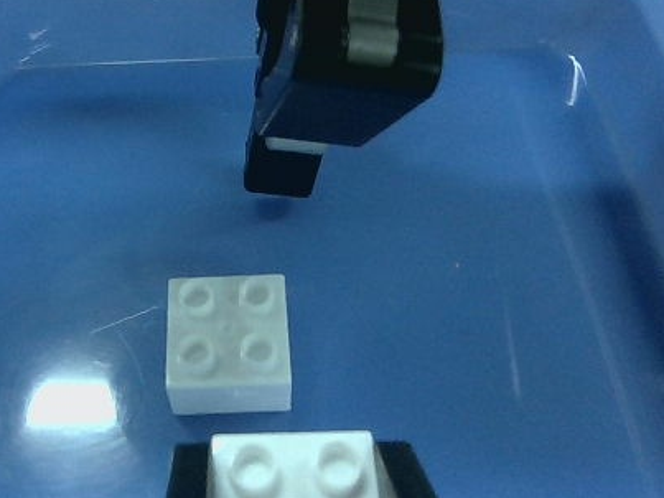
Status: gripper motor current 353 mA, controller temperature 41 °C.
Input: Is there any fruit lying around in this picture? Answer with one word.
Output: No
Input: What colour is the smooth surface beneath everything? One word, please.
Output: Blue
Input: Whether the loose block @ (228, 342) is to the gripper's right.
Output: No.
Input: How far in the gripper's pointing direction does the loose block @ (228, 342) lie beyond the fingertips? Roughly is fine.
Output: 40 millimetres.
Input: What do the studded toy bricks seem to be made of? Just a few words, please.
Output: Hard moulded plastic
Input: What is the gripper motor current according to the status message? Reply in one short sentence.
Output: The gripper motor current is 353 mA.
